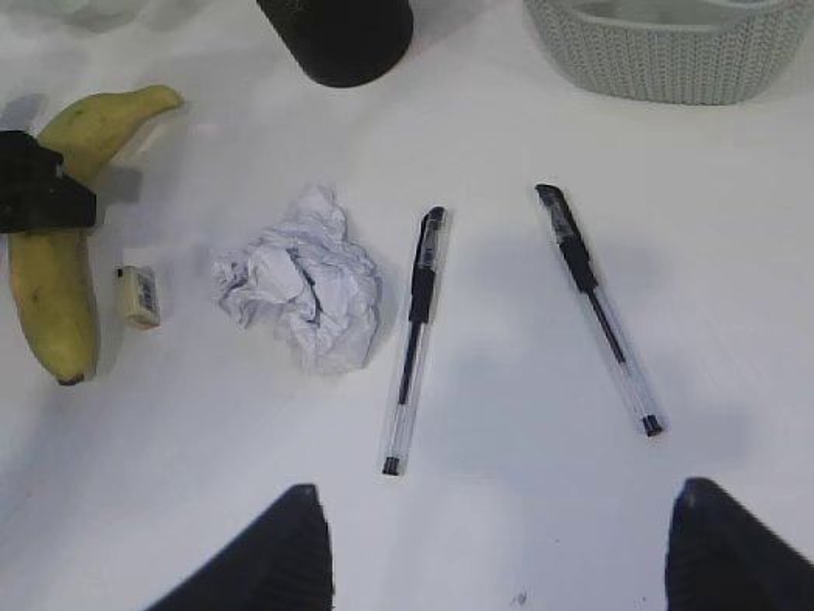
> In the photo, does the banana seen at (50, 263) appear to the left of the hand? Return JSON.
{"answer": true}
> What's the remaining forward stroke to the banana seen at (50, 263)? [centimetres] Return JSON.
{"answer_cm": 32.6}
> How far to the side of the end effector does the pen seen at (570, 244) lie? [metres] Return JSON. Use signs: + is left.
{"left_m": -0.047}
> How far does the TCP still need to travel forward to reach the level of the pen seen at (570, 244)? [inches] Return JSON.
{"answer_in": 11.3}
